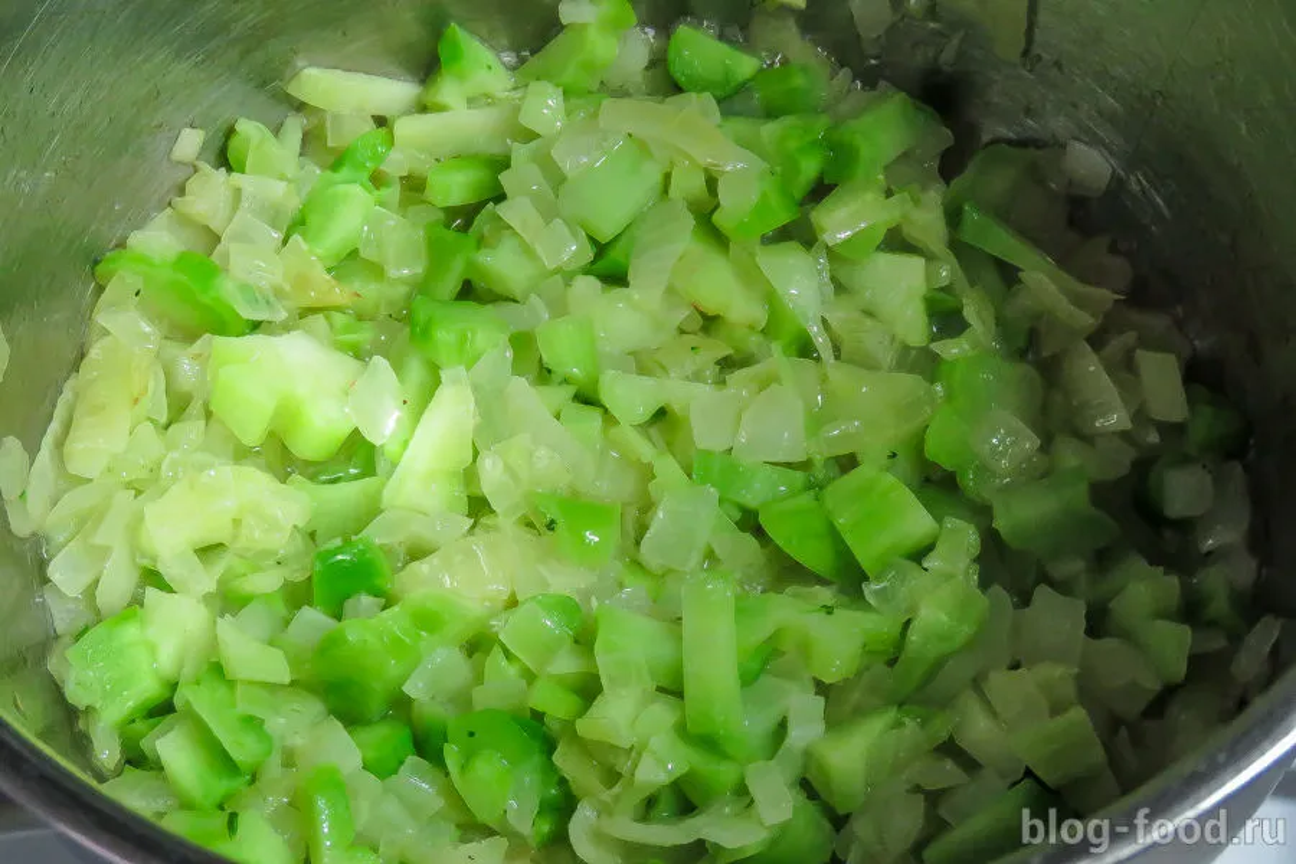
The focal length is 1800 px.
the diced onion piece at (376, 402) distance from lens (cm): 26.6
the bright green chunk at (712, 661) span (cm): 2.4
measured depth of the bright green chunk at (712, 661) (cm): 24.3
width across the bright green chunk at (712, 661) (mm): 7
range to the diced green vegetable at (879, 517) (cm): 25.6
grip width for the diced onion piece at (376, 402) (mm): 8
